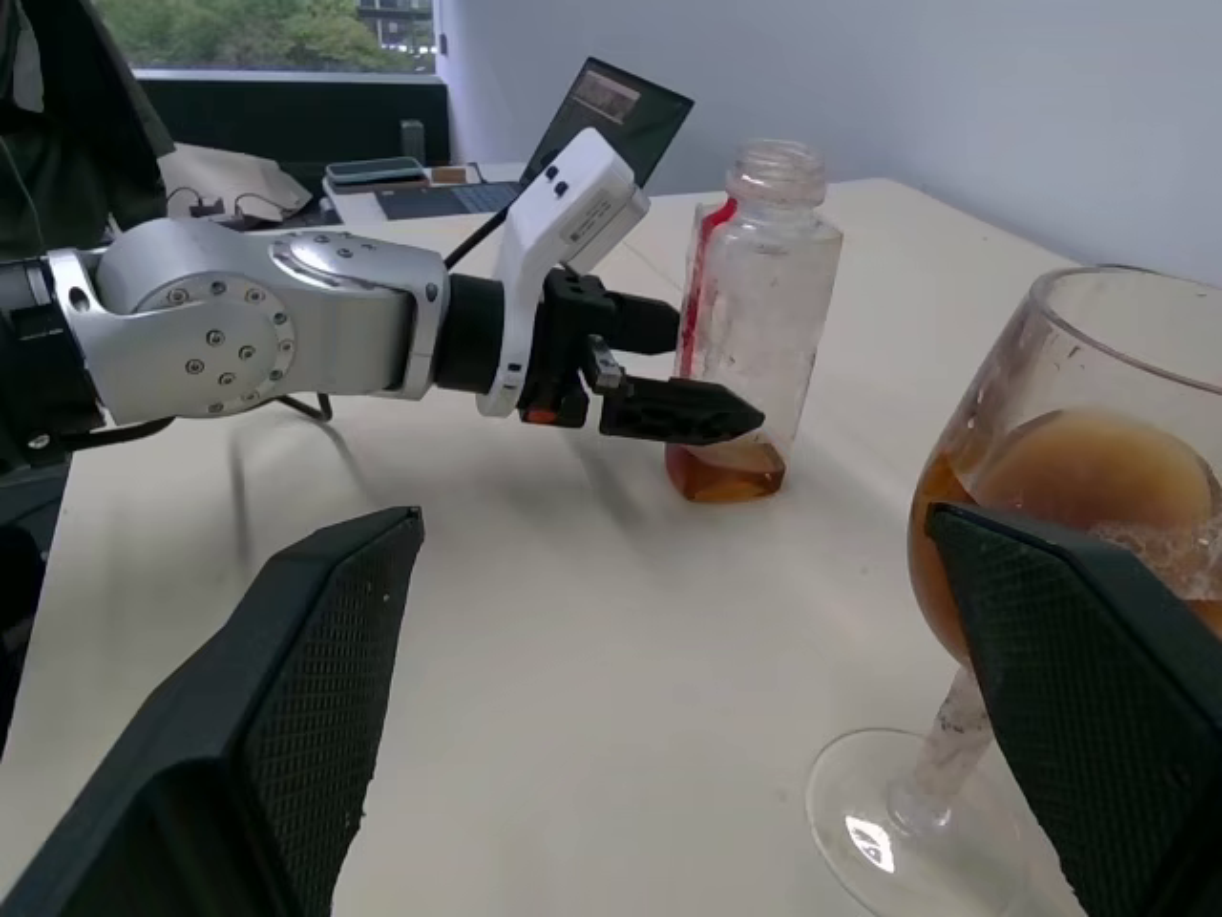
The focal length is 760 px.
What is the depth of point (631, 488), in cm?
37.4
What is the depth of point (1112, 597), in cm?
7.0
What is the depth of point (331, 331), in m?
0.285
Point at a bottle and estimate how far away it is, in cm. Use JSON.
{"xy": [766, 253], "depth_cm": 29.9}
